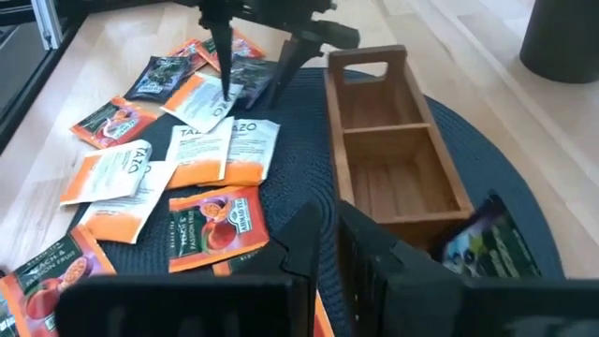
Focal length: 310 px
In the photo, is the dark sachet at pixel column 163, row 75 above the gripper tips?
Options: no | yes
yes
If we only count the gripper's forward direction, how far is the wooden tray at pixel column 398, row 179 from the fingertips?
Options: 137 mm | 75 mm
137 mm
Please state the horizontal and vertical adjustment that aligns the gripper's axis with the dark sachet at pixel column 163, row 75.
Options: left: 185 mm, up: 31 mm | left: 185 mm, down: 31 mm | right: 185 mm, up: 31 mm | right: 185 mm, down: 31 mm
left: 185 mm, up: 31 mm
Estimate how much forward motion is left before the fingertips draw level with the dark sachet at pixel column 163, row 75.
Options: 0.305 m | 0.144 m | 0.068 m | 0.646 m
0.305 m
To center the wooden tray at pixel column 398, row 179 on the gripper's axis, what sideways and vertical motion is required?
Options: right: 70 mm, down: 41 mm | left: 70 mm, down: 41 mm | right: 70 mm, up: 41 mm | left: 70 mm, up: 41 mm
right: 70 mm, down: 41 mm
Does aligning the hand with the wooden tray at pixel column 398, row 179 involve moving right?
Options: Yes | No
Yes
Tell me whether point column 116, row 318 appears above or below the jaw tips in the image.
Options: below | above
below
